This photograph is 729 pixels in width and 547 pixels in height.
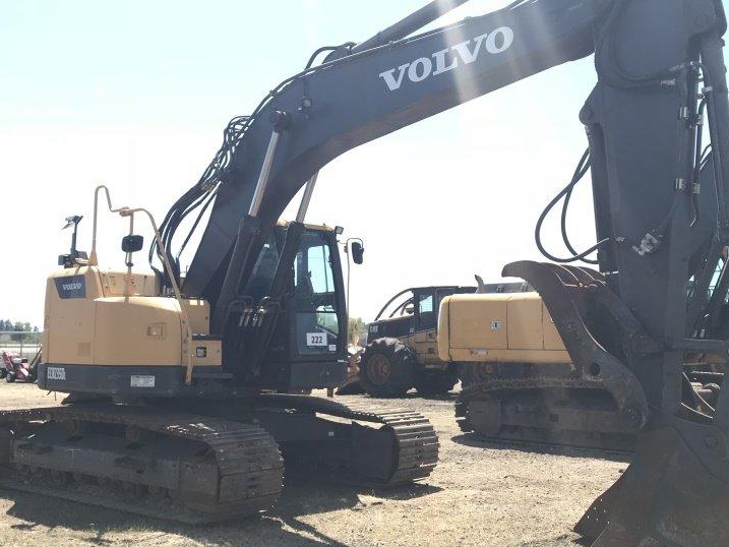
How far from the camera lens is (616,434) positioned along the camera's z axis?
12.8 metres

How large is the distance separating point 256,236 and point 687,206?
441 centimetres

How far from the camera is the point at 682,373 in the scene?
616cm

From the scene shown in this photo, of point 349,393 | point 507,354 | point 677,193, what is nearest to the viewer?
point 677,193

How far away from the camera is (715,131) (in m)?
6.16

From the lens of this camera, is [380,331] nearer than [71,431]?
No

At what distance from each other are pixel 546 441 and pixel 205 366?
21.1 ft

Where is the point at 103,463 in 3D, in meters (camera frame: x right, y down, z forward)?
(-2.52, 1.83, 9.11)

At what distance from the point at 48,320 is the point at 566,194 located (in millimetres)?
5783

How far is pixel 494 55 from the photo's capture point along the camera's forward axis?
295 inches

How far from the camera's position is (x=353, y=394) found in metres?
23.3

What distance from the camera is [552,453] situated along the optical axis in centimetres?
1260

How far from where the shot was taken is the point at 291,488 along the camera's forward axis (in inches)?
388

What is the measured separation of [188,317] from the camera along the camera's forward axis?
8976mm

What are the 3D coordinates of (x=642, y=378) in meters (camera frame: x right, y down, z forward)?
(1.84, 0.70, 6.15)

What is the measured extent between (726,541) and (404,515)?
3.60 metres

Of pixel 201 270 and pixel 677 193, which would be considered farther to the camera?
pixel 201 270

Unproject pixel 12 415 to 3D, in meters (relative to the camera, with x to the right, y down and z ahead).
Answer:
(-3.85, 1.55, 10.35)

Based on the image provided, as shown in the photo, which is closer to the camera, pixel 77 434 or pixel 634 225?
pixel 634 225

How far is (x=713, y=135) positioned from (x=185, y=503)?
5316mm

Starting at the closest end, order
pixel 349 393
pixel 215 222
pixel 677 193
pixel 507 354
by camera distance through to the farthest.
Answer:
pixel 677 193 < pixel 215 222 < pixel 507 354 < pixel 349 393

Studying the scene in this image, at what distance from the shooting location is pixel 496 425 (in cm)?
1399

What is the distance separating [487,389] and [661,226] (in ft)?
26.4
